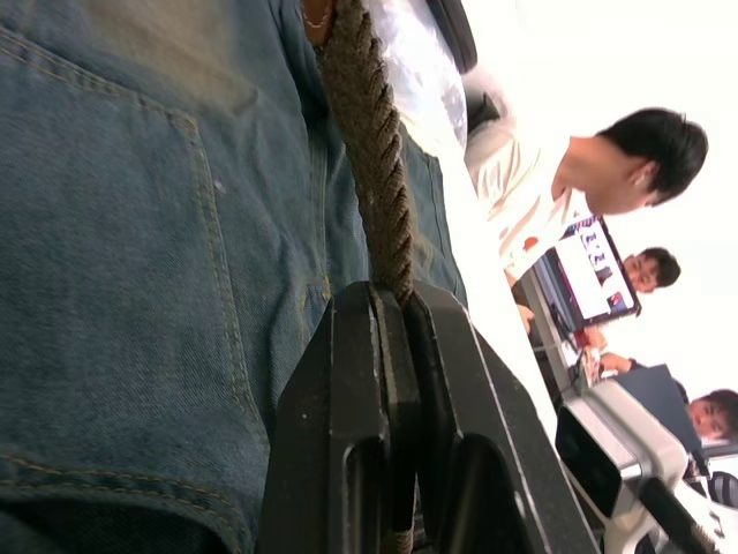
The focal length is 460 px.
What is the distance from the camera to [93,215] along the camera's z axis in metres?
0.178

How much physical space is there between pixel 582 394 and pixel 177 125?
24.0 centimetres

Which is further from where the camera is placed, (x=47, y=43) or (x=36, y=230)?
(x=47, y=43)

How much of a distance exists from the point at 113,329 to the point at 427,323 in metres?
0.138

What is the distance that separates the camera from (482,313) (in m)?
0.587

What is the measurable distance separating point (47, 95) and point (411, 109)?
0.448m

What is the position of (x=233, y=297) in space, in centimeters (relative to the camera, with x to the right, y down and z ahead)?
(-6.3, 1.0, 21.8)

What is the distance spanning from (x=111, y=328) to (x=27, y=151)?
0.073 m

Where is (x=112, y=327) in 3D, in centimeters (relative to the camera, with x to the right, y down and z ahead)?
(-9.2, 1.9, 16.5)

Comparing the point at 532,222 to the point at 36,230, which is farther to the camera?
the point at 532,222

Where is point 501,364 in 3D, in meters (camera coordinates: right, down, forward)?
(0.020, 0.013, 0.067)

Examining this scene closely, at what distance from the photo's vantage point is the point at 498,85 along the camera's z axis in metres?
1.007

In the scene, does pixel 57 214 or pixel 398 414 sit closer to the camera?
pixel 398 414

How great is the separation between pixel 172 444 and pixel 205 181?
0.132 metres

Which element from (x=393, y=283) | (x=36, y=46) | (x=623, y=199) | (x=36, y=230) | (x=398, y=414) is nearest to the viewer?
(x=398, y=414)

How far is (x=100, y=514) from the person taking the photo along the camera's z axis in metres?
0.137

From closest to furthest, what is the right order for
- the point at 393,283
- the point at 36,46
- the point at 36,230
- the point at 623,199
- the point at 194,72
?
the point at 393,283 < the point at 36,230 < the point at 36,46 < the point at 194,72 < the point at 623,199

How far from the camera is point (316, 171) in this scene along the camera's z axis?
326 millimetres

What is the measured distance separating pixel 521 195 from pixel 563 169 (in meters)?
0.128

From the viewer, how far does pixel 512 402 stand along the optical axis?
0.204 ft

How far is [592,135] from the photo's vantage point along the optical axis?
104.4 cm

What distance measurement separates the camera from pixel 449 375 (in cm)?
6.3

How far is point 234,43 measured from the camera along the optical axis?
1.040 ft
